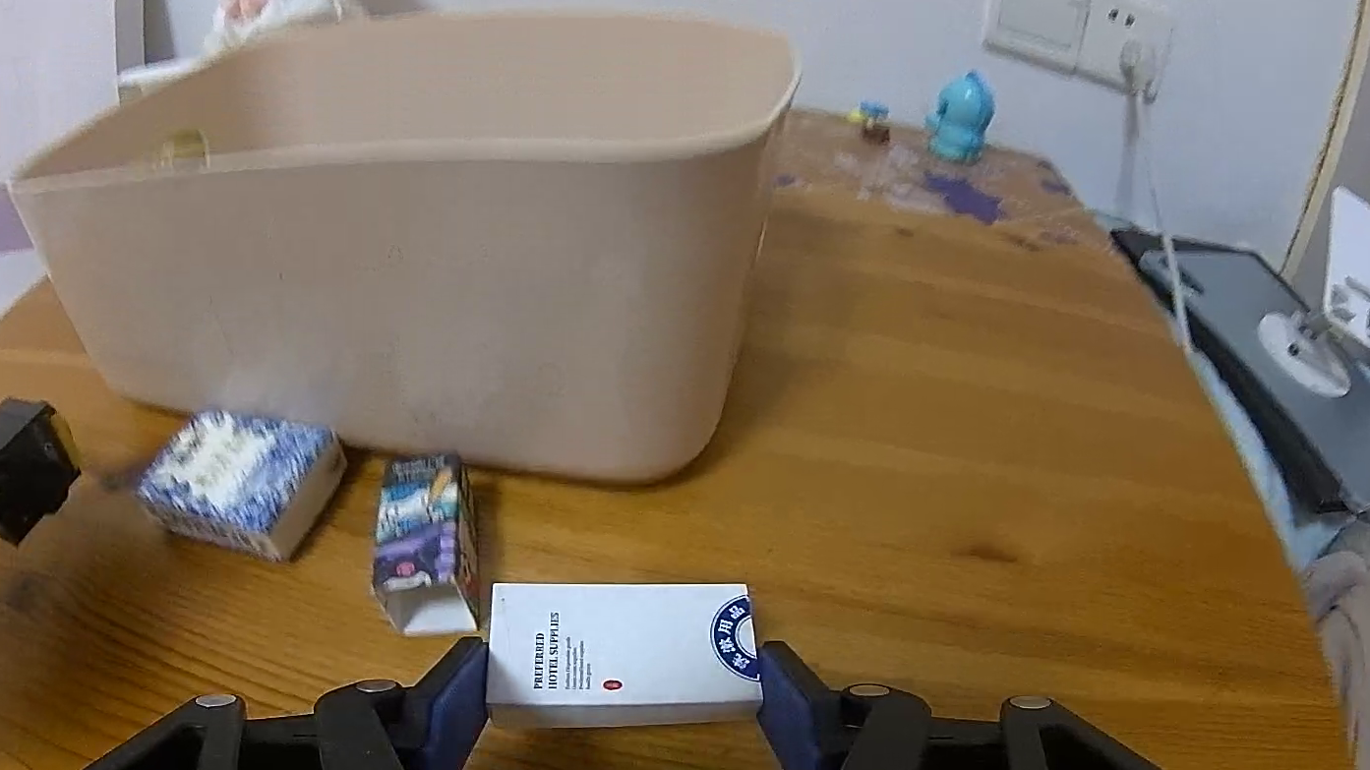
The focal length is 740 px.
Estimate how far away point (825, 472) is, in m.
0.247
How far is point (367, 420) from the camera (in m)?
0.224
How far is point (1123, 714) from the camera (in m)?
0.177
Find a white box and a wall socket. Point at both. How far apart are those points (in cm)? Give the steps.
White box: at (620, 653), depth ≈ 13.8 cm
Wall socket: at (1077, 28), depth ≈ 43.3 cm
Gap across the image ≈ 55.3 cm
Depth gap = 43.3 - 13.8 = 29.5 cm
Straight-line distance = sqrt(gap across the image^2 + depth gap^2) = sqrt(55.3^2 + 29.5^2) = 62.7 cm
